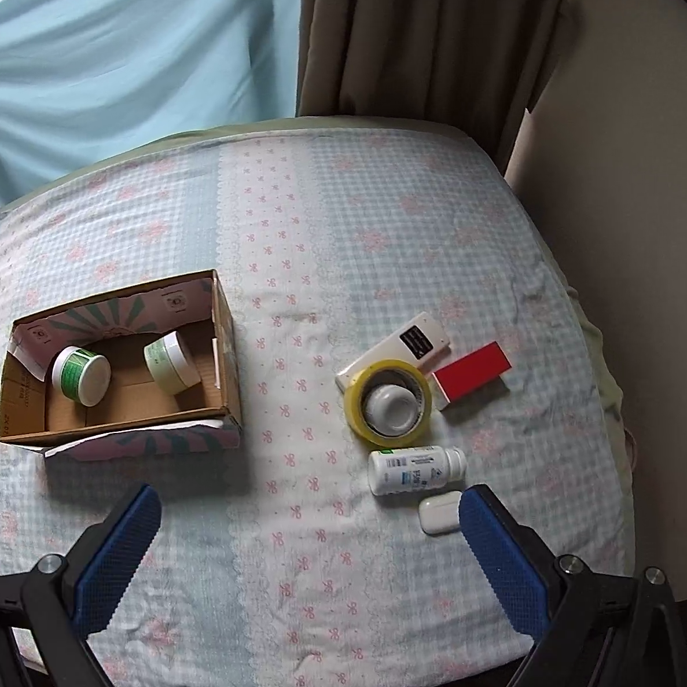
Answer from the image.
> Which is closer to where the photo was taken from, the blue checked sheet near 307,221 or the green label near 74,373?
the green label
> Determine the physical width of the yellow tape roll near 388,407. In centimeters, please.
about 9.6 cm
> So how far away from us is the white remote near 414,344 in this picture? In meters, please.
about 0.420 m
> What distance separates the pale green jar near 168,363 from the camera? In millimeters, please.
about 374 mm
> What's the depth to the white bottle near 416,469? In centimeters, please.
about 35.8 cm
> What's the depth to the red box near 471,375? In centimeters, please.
about 38.6 cm
